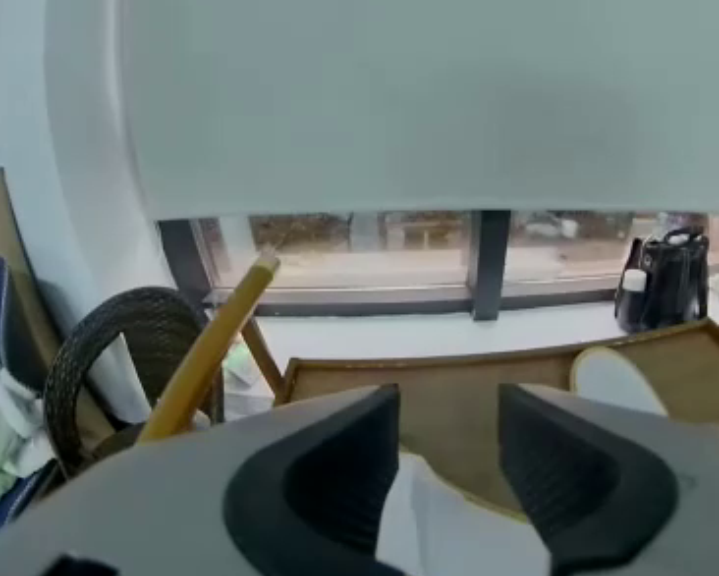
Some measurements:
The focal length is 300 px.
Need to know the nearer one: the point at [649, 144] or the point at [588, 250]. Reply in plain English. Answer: The point at [649, 144] is nearer the lens.
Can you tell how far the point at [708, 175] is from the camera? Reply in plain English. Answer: 41.3 cm.
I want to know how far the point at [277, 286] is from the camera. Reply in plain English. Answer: The camera is 106.6 cm from the point at [277, 286].
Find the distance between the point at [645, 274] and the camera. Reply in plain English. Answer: Close to 56.8 cm.
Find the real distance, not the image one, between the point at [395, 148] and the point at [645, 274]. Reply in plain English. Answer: Looks like 75.0 cm.
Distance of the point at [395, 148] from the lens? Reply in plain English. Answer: 55.9 cm or so.
